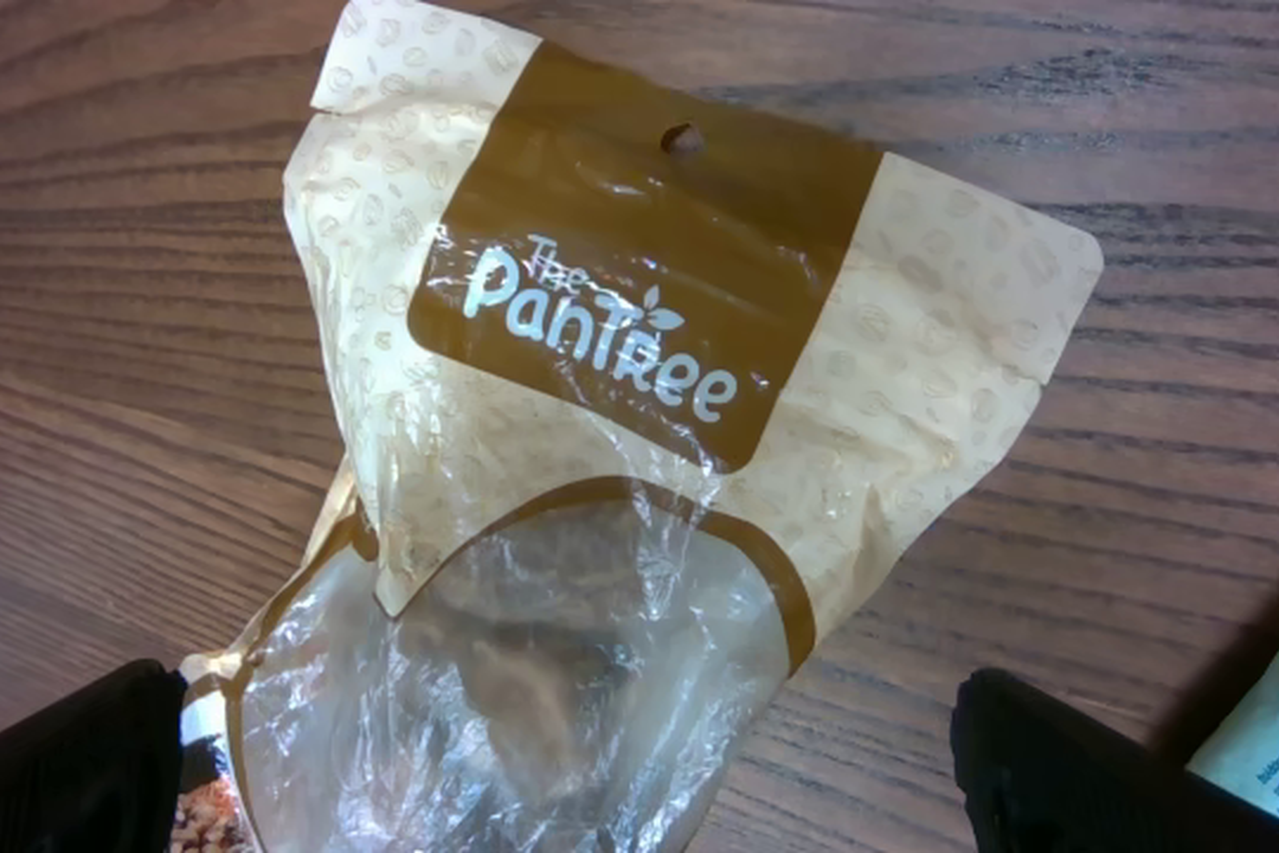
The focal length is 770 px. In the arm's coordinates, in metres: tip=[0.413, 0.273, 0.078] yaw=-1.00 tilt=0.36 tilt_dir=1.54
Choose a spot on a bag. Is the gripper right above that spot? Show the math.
Bag: at (643, 406)
Spot straight below the gripper: (678, 537)
Offset right in the picture ≈ -0.006 m
Offset up in the picture ≈ 0.026 m
Picture right, in the arm's axes = (cos(yaw), sin(yaw)) = (cos(-1.00), sin(-1.00)) = (0.540, -0.841)
Picture up, in the arm's axes = (-sin(yaw), cos(yaw)) = (0.841, 0.540)
Move = offset right × picture right + offset up × picture up = -0.006 × (0.540, -0.841) + 0.026 × (0.841, 0.540) = (0.019, 0.019) m
Target = tip + move = (0.413, 0.273) + (0.019, 0.019) = (0.432, 0.292) m
Distance to move = √(0.019² + 0.019²) = 0.027 m
Lined up (within 0.02 m)? 0.027 ≥ 0.02, so no
